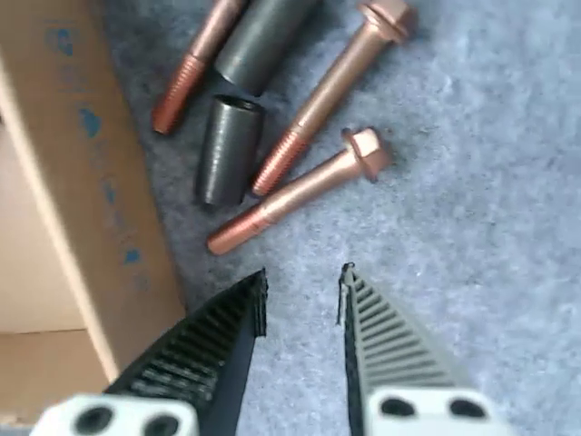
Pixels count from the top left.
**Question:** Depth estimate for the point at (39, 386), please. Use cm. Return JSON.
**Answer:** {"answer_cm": 15.3}

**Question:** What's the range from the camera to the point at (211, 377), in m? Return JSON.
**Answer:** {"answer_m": 0.088}

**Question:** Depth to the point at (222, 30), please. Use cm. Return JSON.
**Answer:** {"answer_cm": 12.7}

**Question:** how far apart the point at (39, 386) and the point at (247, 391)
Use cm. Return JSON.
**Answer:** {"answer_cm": 8.5}

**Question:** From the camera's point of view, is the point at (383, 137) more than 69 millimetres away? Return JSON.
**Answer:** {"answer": true}

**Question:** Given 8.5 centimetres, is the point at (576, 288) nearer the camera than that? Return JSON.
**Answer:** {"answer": false}

